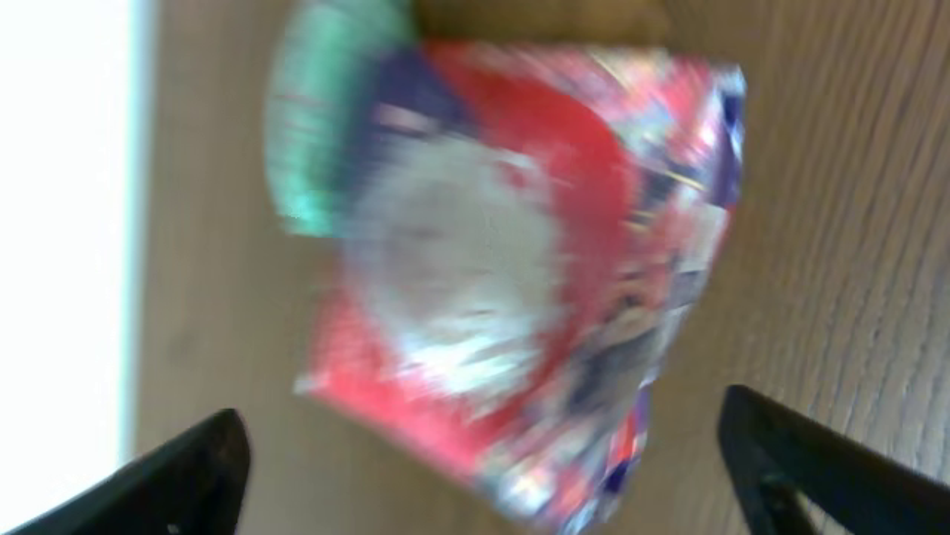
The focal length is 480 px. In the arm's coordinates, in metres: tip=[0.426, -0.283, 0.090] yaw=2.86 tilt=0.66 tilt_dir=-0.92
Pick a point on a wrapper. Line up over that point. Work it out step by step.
Wrapper: at (490, 357)
Going straight down, the gripper lands at: (543, 393)
Offset right in the image: about -0.016 m
Offset up in the image: about 0.008 m
Image right, in the arm's axes = (cos(yaw), sin(yaw)) = (cos(2.86), sin(2.86)) = (-0.961, 0.278)
Image up, in the arm's axes = (-sin(yaw), cos(yaw)) = (-0.278, -0.961)
Move = offset right * image right + offset up * image up = -0.016 * (-0.961, 0.278) + 0.008 * (-0.278, -0.961) = (0.013, -0.012) m
New position = tip + move = (0.426, -0.283) + (0.013, -0.012) = (0.439, -0.295) m
Distance to move = sqrt(0.013^2 + (-0.012)^2) = 0.018 m
Lined up before the move (within 0.02 m)? 0.018 < 0.02, so yes
